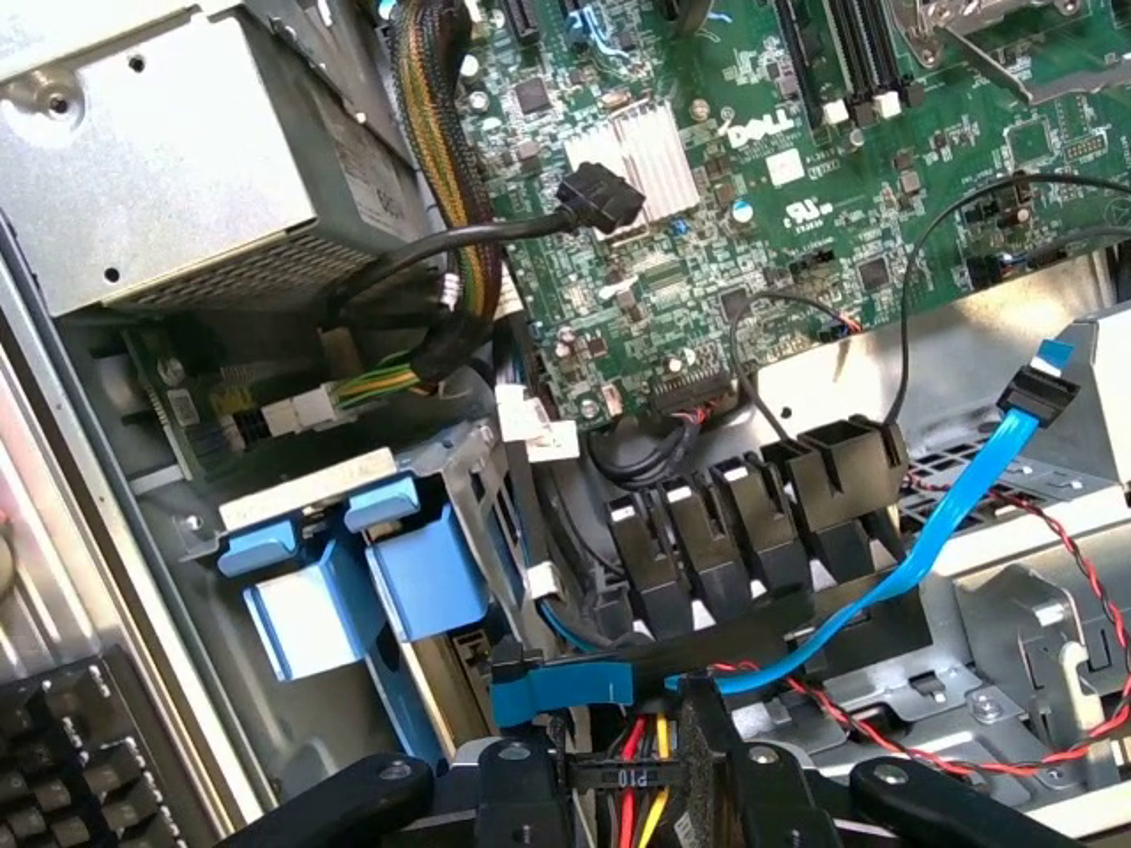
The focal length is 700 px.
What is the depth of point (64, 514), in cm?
33.3
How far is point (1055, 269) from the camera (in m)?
0.303
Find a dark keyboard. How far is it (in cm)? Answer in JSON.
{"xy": [92, 776], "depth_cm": 31.1}
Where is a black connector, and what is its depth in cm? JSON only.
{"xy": [607, 204], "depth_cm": 21.8}
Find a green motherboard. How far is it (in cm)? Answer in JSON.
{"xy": [810, 202], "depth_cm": 28.6}
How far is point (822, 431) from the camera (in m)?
0.249
